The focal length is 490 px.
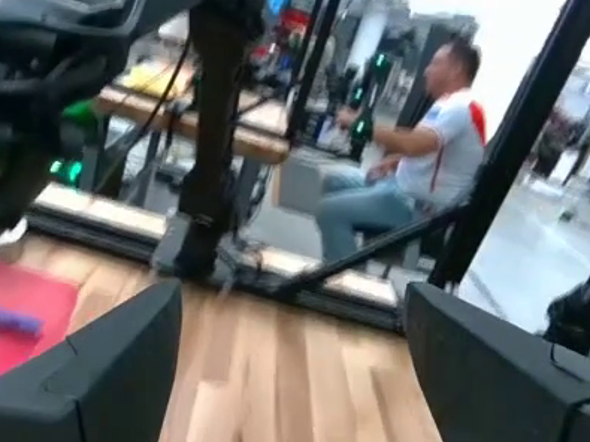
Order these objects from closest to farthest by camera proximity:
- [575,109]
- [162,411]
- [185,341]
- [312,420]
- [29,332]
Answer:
[162,411]
[29,332]
[312,420]
[185,341]
[575,109]

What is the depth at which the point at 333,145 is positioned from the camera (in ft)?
6.600

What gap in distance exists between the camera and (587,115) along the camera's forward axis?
4.744 m

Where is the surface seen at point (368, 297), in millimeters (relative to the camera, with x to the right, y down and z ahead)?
(119, 127, 811)

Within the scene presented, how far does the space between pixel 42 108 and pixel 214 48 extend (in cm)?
28.8

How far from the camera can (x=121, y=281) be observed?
65.4cm

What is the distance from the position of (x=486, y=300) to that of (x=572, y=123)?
274.2 centimetres

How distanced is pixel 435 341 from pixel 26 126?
265 millimetres

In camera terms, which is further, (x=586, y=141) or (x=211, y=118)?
(x=586, y=141)

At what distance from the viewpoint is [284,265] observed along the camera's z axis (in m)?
0.813

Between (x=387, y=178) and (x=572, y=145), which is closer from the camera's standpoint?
(x=387, y=178)

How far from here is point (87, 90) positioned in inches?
11.05

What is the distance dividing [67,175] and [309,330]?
155.0 centimetres

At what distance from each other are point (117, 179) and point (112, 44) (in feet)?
6.748

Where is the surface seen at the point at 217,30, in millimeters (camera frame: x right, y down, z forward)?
(-82, -199, 500)

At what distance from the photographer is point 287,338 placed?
669mm

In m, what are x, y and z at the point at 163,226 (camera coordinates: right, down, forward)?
(-0.225, 0.009, 0.812)

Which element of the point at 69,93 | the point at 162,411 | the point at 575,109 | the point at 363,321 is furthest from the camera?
the point at 575,109

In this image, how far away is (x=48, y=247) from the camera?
2.184ft

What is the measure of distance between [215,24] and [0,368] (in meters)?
0.407

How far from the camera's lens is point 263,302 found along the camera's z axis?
2.390 feet

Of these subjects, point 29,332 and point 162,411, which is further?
point 29,332

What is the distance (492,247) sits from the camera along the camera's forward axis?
12.510 ft
